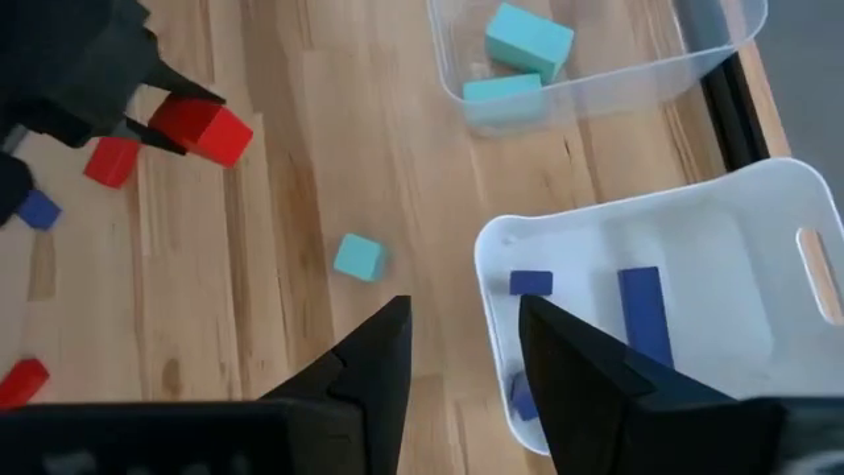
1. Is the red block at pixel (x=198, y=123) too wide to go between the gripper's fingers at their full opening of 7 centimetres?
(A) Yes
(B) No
B
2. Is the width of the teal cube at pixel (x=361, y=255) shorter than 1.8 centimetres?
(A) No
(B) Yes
A
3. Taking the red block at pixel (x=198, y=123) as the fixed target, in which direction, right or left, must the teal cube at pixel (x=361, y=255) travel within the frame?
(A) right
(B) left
B
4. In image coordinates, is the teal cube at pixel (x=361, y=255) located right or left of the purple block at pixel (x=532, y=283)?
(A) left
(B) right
A
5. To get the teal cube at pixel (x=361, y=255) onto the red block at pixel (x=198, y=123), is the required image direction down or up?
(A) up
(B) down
A
